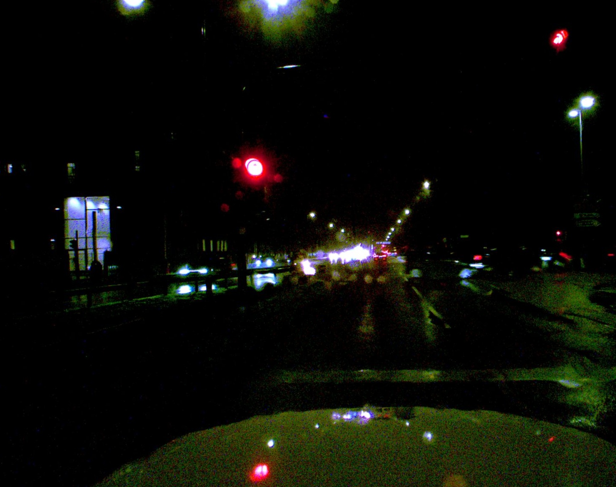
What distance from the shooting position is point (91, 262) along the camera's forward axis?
3124 cm

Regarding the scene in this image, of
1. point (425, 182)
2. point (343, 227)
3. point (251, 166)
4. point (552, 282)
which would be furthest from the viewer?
point (425, 182)

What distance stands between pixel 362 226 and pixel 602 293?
3014cm

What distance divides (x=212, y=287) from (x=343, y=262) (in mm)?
28925

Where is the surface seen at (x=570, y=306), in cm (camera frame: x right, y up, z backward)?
(699, -164, -989)

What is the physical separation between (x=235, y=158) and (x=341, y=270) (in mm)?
33684

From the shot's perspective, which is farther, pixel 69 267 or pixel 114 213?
pixel 114 213

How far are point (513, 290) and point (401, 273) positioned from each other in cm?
853

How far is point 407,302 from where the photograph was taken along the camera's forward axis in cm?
1218

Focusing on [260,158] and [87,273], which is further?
[87,273]

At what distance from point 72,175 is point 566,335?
50.9m

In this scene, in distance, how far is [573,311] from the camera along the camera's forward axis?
8.95 m

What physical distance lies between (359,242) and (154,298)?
30.3 metres

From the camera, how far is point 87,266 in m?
31.4

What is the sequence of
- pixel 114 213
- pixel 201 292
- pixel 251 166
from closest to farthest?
pixel 251 166
pixel 201 292
pixel 114 213

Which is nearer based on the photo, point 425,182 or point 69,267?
point 69,267

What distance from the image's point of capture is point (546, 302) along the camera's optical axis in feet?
34.7

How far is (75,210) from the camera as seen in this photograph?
102 ft

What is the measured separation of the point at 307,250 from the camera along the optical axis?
32918mm

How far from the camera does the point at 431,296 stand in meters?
13.4

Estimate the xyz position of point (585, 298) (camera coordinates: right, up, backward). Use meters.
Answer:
(8.50, -1.65, -11.31)

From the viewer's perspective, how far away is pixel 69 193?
156 ft

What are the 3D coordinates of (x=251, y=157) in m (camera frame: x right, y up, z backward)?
(-1.14, 1.82, -9.24)
